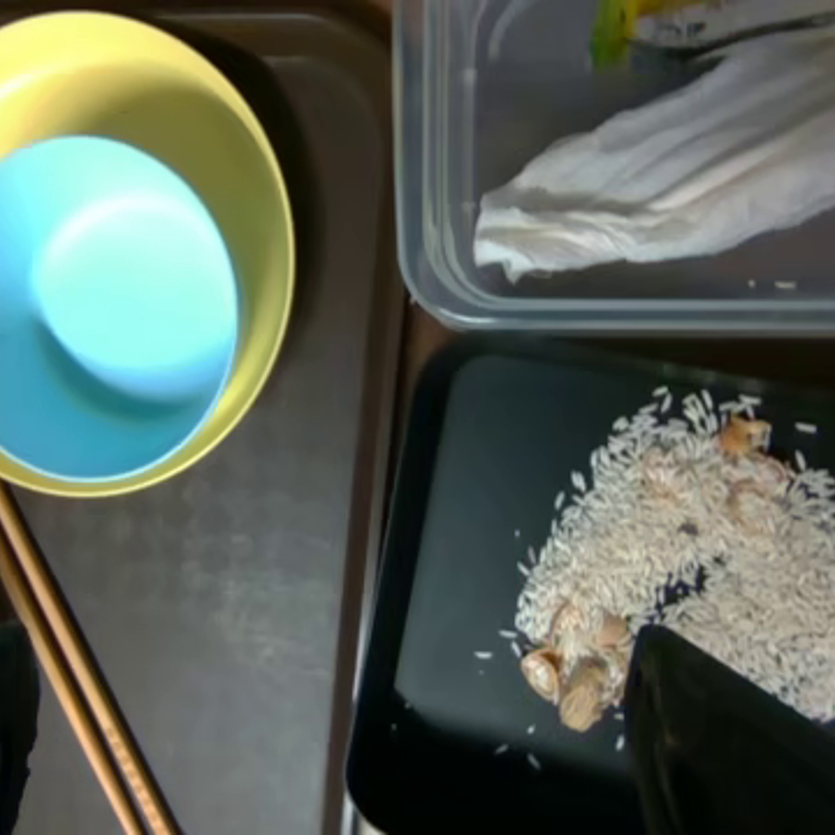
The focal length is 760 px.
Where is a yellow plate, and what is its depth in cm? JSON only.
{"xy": [68, 73], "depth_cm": 29.4}
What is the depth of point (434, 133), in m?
0.19
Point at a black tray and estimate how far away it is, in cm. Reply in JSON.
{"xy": [523, 402], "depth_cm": 27.9}
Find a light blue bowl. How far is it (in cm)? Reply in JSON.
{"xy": [84, 279], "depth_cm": 30.9}
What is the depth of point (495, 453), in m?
0.28
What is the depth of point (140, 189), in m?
0.29
